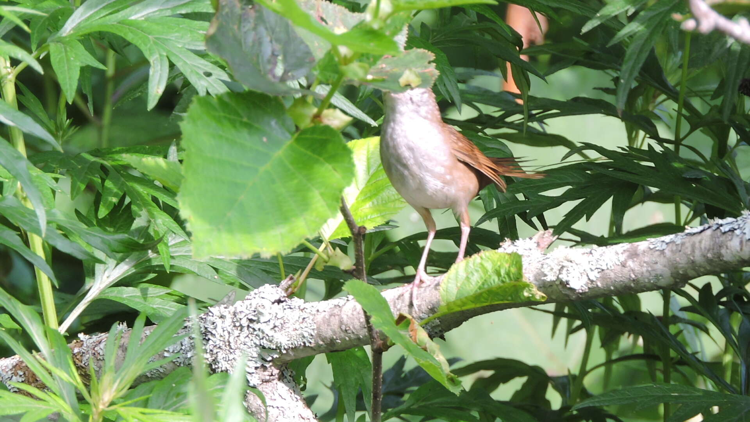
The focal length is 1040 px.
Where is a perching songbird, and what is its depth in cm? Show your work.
Location: (436, 163)
Edges: (393, 92), (470, 229)
Size in the image = sqrt((470 - 393)^2 + (229 - 92)^2) = 157 px
Actual size: about 7.8 cm
Depth = focal length * actual size / size in the image = 1040 * 7.8 / 157 = 51.7 cm
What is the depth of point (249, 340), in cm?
47.8
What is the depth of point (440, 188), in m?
0.522
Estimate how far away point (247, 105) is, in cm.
34.7
